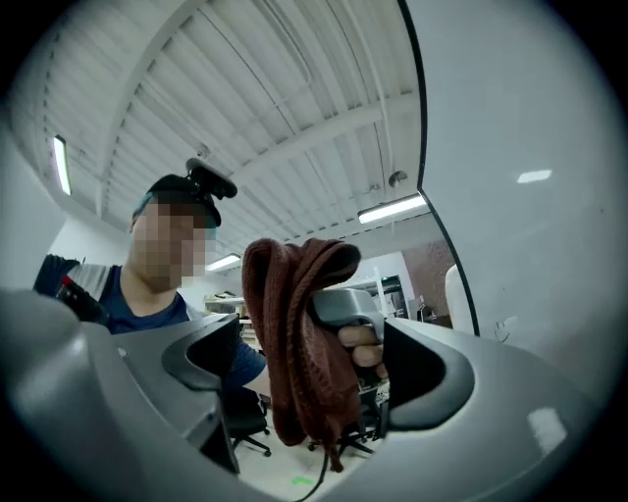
closer to camera: the surface at x=375, y=125 or the surface at x=389, y=243?

The surface at x=375, y=125

Report the depth difference of the surface at x=275, y=212 with respect to the surface at x=293, y=189.

0.37 meters

i need the depth for the surface at x=264, y=125

1.16 meters

how far away is the surface at x=295, y=176 from the camera in this shot

1.78 meters

In three-dimensional space, how far apart are the surface at x=389, y=243 and the surface at x=375, y=125?

2.30 meters

Q: distance between the surface at x=295, y=176 and the surface at x=293, y=189?

0.21 meters

Judging from the image, how far is the surface at x=275, y=212 from the surface at x=199, y=143?

1.42 meters

